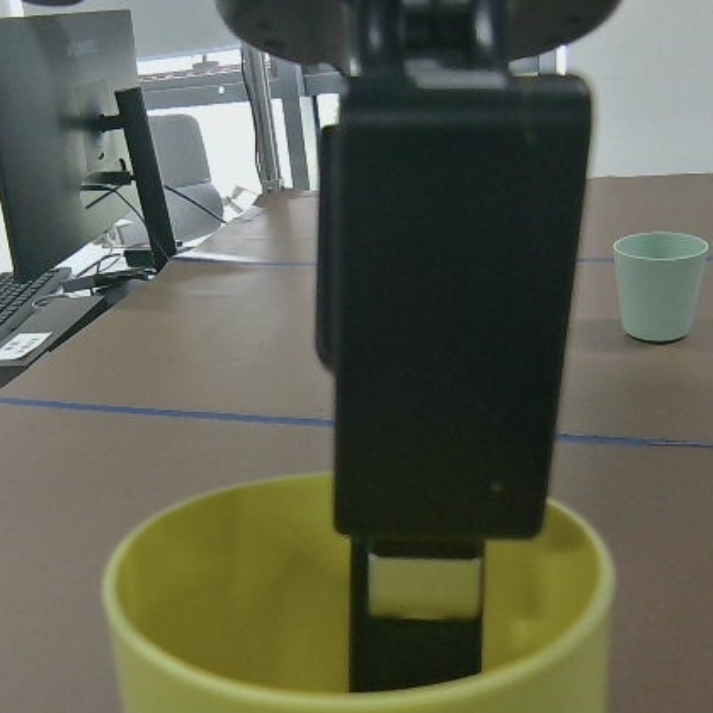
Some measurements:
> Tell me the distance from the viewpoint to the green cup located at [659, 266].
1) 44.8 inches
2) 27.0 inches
2
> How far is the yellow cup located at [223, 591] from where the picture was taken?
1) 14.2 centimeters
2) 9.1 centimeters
1
